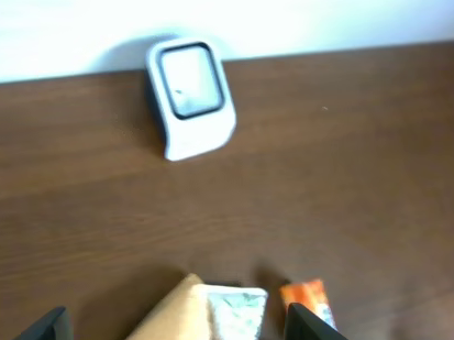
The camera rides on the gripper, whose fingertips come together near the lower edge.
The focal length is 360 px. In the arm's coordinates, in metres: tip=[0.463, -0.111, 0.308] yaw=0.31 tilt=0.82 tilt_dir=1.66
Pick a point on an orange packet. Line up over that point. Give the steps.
Orange packet: at (307, 293)
Going straight down, the gripper lands at: (112, 325)
Gap right in the picture: about 0.213 m
Gap up in the picture: about 0.036 m
Picture right, in the arm's axes = (cos(yaw), sin(yaw)) = (cos(0.31), sin(0.31)) = (0.952, 0.305)
Picture up, in the arm's axes = (-sin(yaw), cos(yaw)) = (-0.305, 0.952)
Move = gap right * picture right + gap up * picture up = 0.213 * (0.952, 0.305) + 0.036 * (-0.305, 0.952) = (0.192, 0.099) m
New position = tip + move = (0.463, -0.111) + (0.192, 0.099) = (0.655, -0.012) m
Distance to move = sqrt(0.192^2 + 0.099^2) = 0.216 m
Lined up before moving (within 0.02 m)? 0.216 >= 0.02, so no
